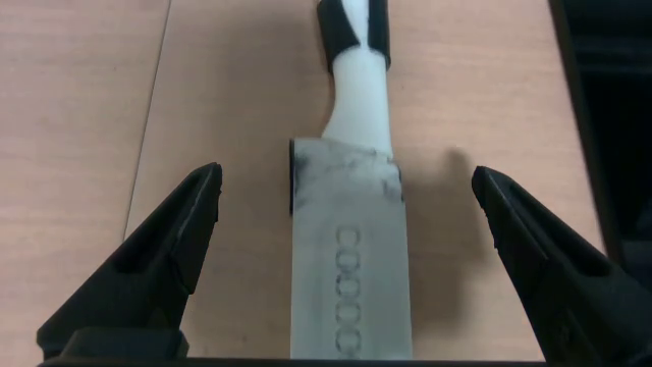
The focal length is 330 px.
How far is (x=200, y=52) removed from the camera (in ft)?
0.579

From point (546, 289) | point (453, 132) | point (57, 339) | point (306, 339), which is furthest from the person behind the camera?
point (453, 132)

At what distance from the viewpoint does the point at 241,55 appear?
0.177 m

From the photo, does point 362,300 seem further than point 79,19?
No

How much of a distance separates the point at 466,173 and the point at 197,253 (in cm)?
12.5

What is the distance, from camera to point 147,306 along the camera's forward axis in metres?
0.072

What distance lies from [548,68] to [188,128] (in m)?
0.192

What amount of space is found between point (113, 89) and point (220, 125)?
0.059 metres

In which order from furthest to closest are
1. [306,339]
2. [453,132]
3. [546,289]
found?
[453,132] > [306,339] > [546,289]

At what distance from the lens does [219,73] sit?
0.566 feet

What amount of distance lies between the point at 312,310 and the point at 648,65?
21.3 cm

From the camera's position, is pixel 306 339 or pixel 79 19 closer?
pixel 306 339

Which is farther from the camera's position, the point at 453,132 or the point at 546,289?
the point at 453,132

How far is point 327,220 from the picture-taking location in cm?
12.4

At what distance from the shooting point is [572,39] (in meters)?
0.182

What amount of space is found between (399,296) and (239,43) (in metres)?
0.150

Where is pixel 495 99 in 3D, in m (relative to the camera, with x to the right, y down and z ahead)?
(0.090, -0.044, 0.174)

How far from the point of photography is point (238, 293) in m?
0.138

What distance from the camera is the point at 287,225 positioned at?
0.149 metres

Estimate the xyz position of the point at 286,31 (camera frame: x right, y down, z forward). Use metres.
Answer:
(-0.021, -0.084, 0.184)

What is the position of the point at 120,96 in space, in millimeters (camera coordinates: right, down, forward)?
(-102, -44, 166)

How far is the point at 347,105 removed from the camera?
0.144 metres

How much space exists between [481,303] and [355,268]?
0.210ft
